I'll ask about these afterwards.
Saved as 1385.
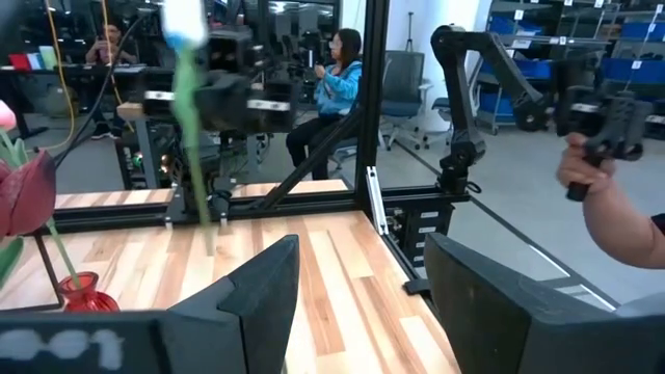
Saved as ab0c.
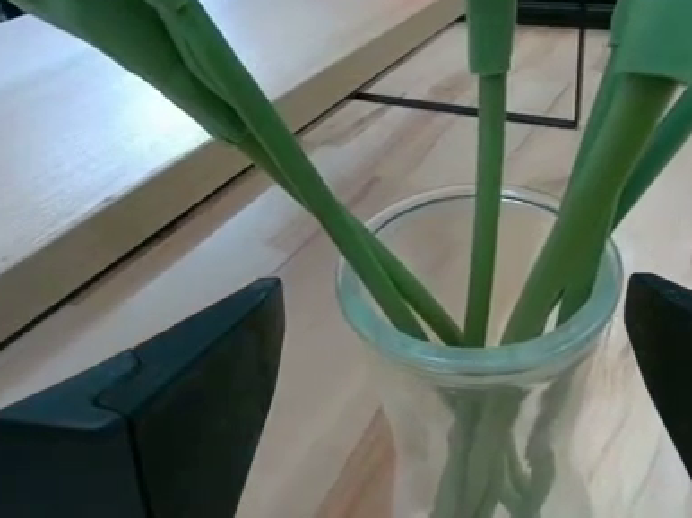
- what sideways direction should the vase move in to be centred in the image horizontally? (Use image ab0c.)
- left
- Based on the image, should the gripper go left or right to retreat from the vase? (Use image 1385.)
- right
